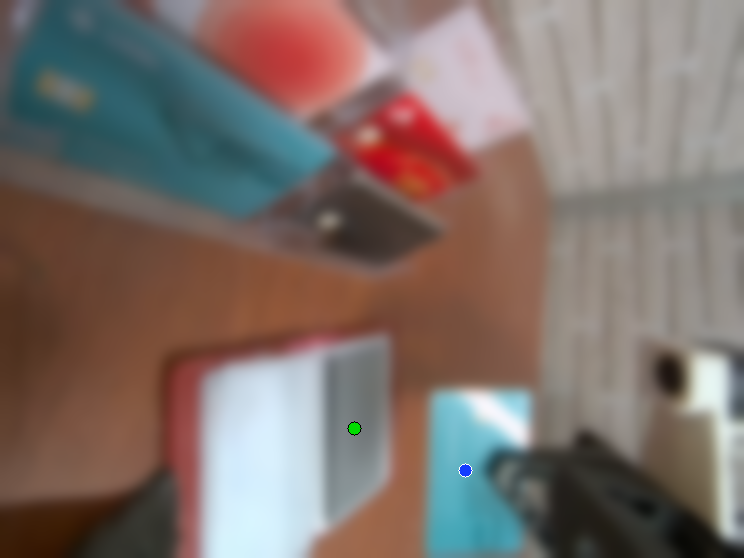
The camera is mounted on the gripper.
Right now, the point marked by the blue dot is 13.0 centimeters from the gripper tips.
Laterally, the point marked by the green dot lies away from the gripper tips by 0.4 centimeters to the left.
